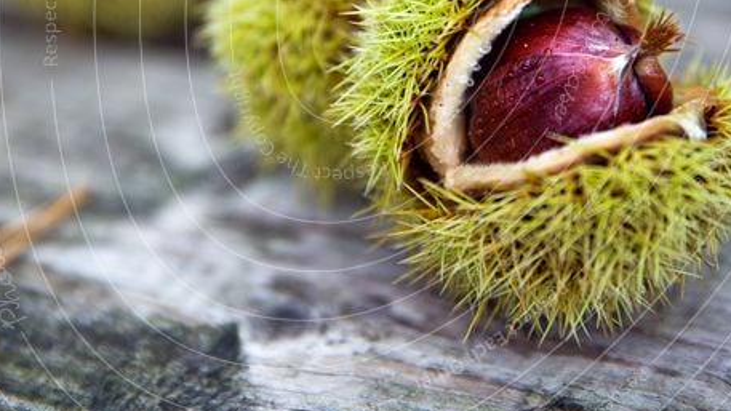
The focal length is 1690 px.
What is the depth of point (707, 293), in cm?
24.8
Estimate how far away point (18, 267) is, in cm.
26.3
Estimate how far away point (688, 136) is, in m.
0.221
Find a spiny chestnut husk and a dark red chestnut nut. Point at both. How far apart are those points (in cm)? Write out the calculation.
Spiny chestnut husk: pixel (543, 170), depth ~ 22.1 cm
Dark red chestnut nut: pixel (563, 85), depth ~ 22.6 cm
Gap across the image ~ 1.1 cm
Depth gap = 22.6 - 22.1 = 0.5 cm
Total distance = sqrt(gap across the image**2 + depth gap**2) = sqrt(1.1**2 + 0.5**2) = 1.2 cm
